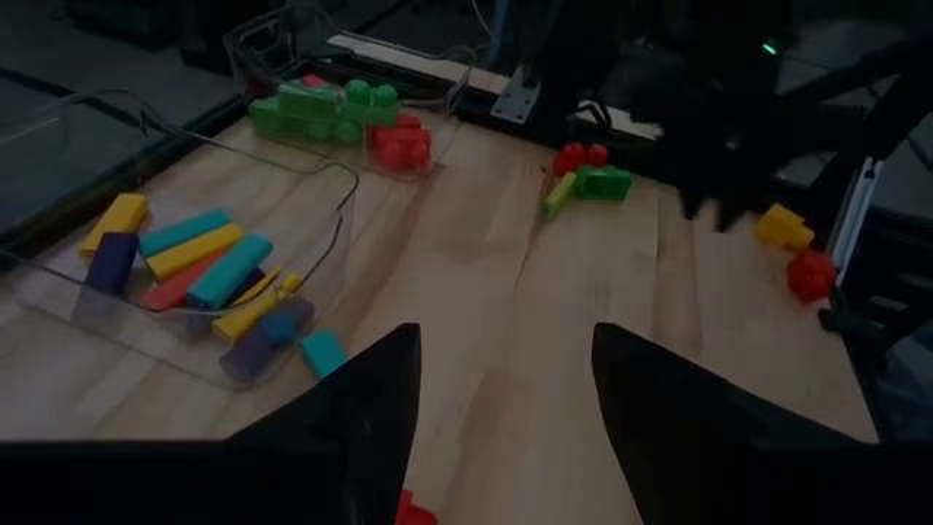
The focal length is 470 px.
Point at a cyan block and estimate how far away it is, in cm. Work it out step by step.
Location: (322, 350)
Opposite edges: (308, 361), (339, 341)
Size in pixels = √((339 − 308)² + (361 − 341)²) = 37 px
True size ≈ 2.6 cm
Depth = focal length × true size ÷ size in pixels = 470 × 2.6 ÷ 37 = 33.0 cm
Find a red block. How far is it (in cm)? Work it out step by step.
Location: (811, 270)
Opposite edges: (794, 292), (828, 258)
Size in pixels = √((828 − 794)² + (292 − 258)²) = 48 px
True size ≈ 5.1 cm
Depth = focal length × true size ÷ size in pixels = 470 × 5.1 ÷ 48 = 49.9 cm
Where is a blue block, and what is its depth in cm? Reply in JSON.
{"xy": [166, 238], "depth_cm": 40.3}
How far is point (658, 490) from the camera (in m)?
0.08
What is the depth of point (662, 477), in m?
0.08
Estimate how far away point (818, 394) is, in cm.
42.3
